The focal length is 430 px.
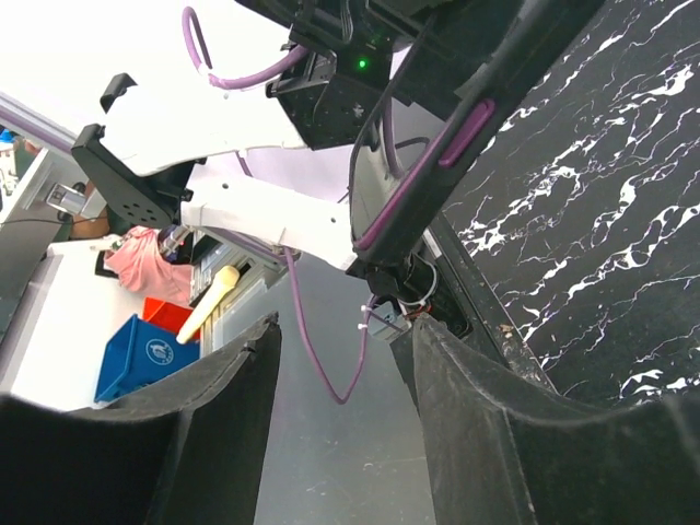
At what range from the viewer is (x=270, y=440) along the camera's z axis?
67.4 centimetres

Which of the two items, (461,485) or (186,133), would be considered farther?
(186,133)

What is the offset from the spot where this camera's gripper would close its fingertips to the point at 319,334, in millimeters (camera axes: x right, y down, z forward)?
(-49, 90, 554)

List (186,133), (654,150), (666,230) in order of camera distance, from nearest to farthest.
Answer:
(186,133) < (666,230) < (654,150)

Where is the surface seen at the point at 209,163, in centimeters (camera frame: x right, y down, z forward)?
(-14.8, -10.8, 44.8)

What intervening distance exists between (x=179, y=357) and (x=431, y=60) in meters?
2.390

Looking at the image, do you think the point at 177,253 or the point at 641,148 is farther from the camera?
the point at 177,253

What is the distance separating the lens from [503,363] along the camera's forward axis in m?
0.473

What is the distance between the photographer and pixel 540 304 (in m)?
0.465

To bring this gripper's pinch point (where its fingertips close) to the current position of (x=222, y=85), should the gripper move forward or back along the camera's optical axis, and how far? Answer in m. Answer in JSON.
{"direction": "forward", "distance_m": 0.161}

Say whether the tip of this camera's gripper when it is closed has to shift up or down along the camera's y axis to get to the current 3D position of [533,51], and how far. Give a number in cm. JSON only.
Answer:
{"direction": "up", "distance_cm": 6.4}

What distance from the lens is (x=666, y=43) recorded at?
0.494m

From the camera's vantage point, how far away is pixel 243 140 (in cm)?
33.7

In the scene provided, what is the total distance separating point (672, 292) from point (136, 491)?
18.00 inches

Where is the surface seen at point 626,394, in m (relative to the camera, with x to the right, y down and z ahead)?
(0.243, 0.112, 0.374)

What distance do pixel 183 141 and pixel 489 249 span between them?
0.376m

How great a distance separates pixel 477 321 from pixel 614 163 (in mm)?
233

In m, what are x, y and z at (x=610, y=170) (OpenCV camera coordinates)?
(0.291, -0.108, 0.475)

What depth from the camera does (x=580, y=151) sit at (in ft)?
1.680

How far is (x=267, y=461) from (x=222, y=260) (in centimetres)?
50.3

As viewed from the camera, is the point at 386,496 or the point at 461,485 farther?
the point at 386,496

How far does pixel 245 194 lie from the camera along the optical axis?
45.4 cm

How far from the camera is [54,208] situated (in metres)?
0.807

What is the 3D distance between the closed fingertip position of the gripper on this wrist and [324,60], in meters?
0.189

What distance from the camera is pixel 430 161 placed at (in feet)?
0.351

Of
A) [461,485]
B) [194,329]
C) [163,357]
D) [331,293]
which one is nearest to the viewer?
[461,485]

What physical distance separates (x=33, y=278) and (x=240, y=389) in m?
2.811
